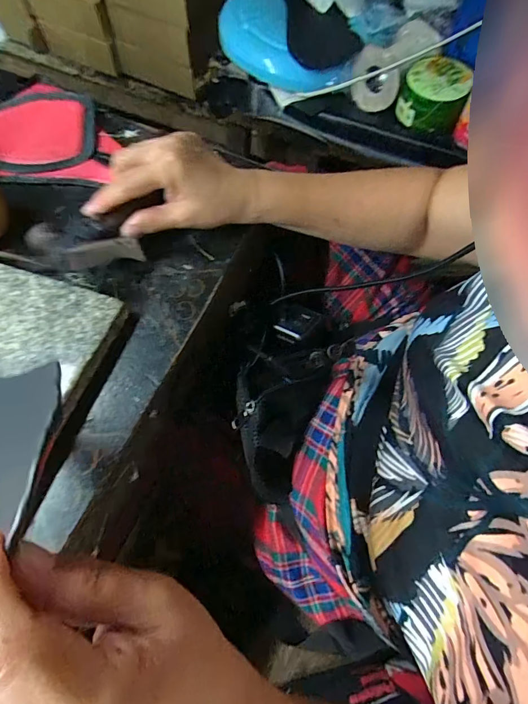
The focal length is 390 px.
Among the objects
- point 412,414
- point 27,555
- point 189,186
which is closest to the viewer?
point 27,555

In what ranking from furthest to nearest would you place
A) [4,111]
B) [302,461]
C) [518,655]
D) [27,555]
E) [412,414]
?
[4,111], [302,461], [412,414], [518,655], [27,555]

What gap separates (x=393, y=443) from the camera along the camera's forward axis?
277 millimetres

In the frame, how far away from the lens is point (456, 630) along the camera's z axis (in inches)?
7.90

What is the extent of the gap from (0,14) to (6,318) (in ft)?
3.586

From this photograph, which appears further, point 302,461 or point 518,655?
point 302,461

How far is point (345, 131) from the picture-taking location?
64.9 cm

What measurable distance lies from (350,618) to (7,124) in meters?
0.623

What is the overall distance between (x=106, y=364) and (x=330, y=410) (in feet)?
0.681

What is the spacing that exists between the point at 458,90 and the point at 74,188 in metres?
0.547

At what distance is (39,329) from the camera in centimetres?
31.1

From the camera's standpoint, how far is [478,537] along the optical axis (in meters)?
0.201

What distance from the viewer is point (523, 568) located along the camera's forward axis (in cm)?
17.8

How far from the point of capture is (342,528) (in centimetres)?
32.5

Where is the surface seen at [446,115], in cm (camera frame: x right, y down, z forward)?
(27.2, -35.2, 58.2)

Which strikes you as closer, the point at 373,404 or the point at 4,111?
the point at 373,404

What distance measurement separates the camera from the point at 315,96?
0.634 m

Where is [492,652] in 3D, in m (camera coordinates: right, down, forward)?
(0.105, 0.138, 0.179)

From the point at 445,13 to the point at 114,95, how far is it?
2.622 feet

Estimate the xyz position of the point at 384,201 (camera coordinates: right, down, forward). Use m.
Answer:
(0.116, -0.145, 0.377)

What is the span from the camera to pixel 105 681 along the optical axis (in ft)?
0.365

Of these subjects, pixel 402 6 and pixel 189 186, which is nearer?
pixel 189 186

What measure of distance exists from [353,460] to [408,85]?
1.838ft
